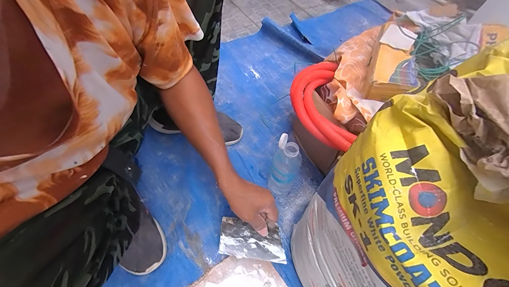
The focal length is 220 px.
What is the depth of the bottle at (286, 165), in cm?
51.2
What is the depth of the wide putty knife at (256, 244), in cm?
45.0
